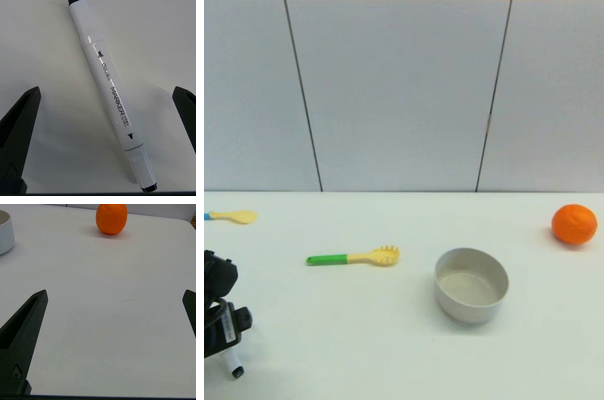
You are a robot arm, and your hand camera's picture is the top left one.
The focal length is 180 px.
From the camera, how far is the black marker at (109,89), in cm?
I'd say 12.4cm.

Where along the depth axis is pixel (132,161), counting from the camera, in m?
Roughly 0.128m.

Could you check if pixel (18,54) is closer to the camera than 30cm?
yep

